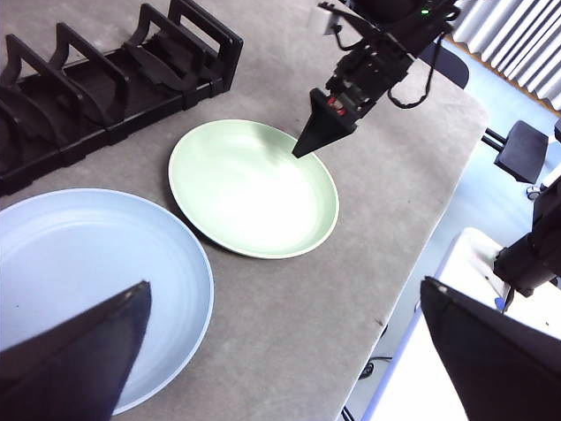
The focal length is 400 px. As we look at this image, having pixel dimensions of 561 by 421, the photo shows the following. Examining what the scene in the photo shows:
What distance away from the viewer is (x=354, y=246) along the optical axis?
48.4 cm

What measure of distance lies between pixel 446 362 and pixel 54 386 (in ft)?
0.33

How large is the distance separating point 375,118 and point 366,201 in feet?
0.64

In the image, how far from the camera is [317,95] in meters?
0.45

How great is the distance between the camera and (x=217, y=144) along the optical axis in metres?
0.49

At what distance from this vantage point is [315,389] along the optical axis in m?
0.37

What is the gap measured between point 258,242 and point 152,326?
14.0cm

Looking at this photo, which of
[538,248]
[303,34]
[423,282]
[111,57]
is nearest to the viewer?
[423,282]

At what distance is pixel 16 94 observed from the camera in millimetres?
412

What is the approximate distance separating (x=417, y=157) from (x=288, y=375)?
1.371ft

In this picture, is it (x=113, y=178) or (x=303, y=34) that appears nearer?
(x=113, y=178)

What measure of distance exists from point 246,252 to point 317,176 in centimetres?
16.6

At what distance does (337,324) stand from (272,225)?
12.9 centimetres

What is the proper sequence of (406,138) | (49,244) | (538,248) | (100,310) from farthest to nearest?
(406,138) → (538,248) → (49,244) → (100,310)

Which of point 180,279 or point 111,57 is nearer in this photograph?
point 180,279

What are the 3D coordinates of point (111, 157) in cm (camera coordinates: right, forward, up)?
(-18.4, 44.2, 5.7)

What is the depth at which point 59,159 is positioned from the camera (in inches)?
15.99

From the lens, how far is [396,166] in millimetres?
607

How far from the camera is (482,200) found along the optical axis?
1.99 m

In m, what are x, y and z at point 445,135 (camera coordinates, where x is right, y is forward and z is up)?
(0.292, 0.708, 0.132)

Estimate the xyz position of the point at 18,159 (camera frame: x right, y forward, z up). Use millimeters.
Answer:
(-240, 373, 47)

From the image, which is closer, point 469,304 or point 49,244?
point 469,304

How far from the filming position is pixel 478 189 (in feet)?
6.65
